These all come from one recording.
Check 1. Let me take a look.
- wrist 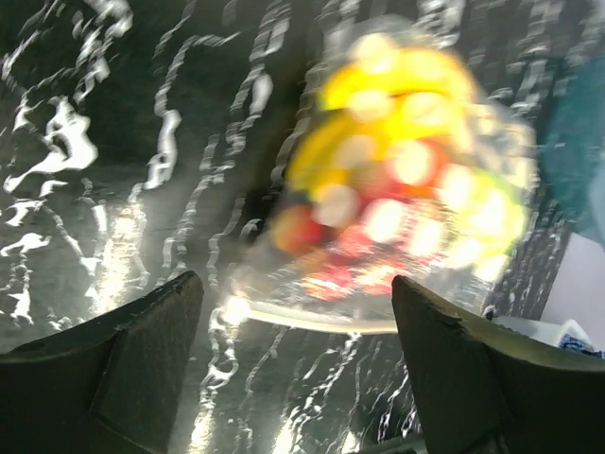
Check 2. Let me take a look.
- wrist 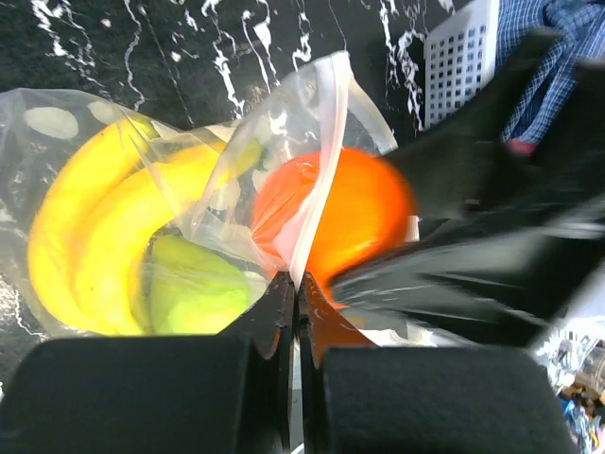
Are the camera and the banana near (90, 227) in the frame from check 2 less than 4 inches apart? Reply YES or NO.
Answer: NO
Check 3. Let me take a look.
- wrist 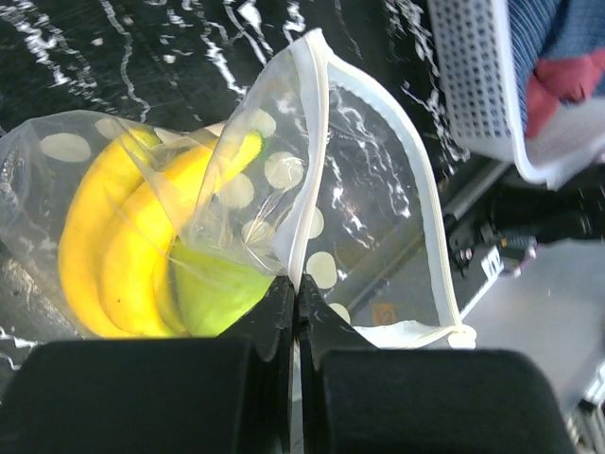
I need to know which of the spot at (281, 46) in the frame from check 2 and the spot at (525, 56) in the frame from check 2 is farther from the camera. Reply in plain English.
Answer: That's the spot at (281, 46) in the frame from check 2.
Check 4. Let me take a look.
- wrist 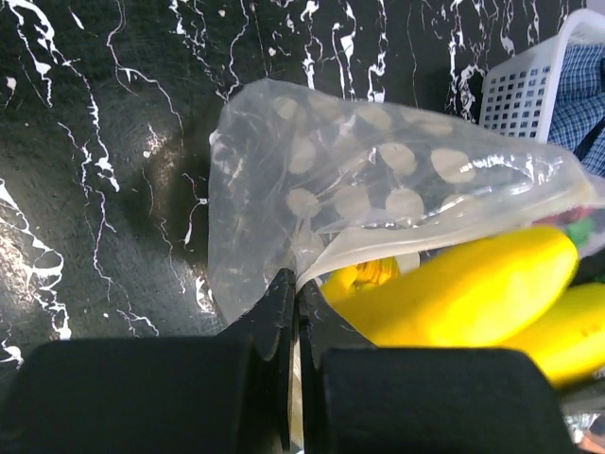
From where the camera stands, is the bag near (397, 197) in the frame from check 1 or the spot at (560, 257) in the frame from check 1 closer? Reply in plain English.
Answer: That's the bag near (397, 197) in the frame from check 1.
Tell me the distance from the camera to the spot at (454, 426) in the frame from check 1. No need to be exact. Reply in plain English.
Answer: It's roughly 3 inches from the lens.
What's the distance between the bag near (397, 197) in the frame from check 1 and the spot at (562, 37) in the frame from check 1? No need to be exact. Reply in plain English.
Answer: approx 19 inches
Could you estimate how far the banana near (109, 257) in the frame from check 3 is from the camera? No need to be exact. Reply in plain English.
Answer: The camera is 9 inches from the banana near (109, 257) in the frame from check 3.
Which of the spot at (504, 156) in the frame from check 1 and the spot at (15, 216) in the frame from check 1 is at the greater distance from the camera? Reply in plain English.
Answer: The spot at (504, 156) in the frame from check 1, it's more distant.
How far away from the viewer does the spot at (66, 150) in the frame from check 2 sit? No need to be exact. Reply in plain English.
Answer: Around 10 inches.
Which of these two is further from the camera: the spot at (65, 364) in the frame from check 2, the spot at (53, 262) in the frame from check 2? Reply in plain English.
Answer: It's the spot at (53, 262) in the frame from check 2.
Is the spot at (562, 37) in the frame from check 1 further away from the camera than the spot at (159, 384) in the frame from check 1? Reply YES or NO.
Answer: YES
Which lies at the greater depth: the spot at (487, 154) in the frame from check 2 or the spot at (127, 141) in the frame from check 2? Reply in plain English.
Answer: The spot at (127, 141) in the frame from check 2 is further away.
